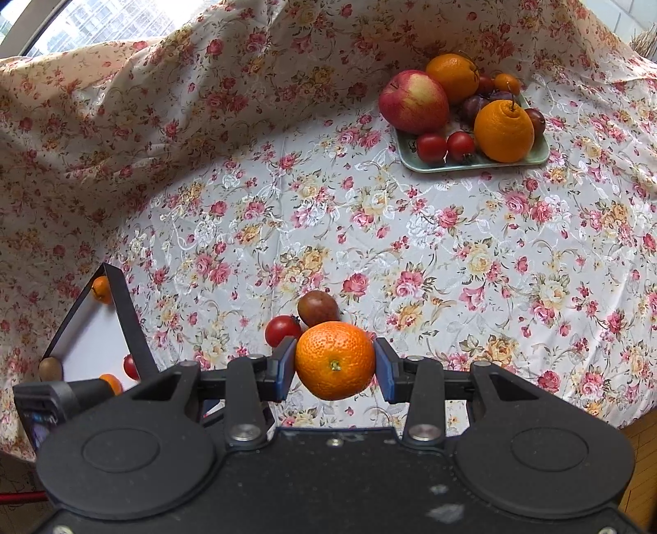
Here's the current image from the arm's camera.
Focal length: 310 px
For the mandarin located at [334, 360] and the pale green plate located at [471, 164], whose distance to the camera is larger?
The pale green plate.
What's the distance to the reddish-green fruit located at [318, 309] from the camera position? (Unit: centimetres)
27.3 cm.
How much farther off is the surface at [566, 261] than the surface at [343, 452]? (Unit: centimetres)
19.7 cm.
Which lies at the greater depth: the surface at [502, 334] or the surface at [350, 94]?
The surface at [350, 94].
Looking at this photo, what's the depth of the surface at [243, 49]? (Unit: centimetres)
28.2 cm.
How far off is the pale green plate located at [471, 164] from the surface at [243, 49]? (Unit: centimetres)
29.6 cm.
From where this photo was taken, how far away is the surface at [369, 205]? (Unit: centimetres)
32.0 cm.
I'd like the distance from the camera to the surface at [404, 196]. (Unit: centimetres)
31.3 cm.
